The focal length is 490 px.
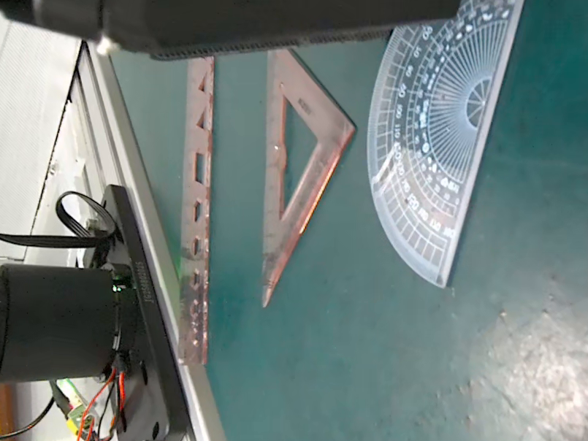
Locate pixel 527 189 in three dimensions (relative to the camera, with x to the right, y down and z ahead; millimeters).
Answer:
(61, -8, 119)

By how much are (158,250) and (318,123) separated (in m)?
0.173

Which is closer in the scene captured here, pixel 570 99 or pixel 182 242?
pixel 570 99

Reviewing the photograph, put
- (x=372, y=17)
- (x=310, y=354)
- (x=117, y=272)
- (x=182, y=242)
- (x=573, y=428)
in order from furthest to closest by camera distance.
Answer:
(x=117, y=272) → (x=182, y=242) → (x=310, y=354) → (x=372, y=17) → (x=573, y=428)

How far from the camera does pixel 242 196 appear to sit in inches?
10.23

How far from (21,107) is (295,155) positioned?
0.467m

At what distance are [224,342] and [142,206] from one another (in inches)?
5.58

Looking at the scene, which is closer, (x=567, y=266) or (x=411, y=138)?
(x=567, y=266)

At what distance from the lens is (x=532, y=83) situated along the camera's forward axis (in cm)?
12.2

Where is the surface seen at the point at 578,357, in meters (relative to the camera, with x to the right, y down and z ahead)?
(0.067, 0.030, 0.101)

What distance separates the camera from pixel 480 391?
12.4 centimetres

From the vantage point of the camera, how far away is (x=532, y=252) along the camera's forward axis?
0.116 metres

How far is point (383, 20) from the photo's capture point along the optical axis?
12.2 cm

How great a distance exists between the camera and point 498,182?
5.03 inches

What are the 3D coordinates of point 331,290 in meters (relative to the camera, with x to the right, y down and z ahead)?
(0.016, 0.025, 0.189)

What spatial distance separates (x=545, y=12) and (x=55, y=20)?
0.109m

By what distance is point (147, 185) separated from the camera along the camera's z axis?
384 mm

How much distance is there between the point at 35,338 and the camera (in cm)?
32.3

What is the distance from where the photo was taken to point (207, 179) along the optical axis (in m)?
0.296

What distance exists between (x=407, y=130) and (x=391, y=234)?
0.108 feet

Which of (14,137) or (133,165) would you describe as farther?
(14,137)

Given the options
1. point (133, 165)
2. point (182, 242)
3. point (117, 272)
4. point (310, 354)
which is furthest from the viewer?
point (133, 165)

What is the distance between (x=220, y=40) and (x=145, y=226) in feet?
0.861
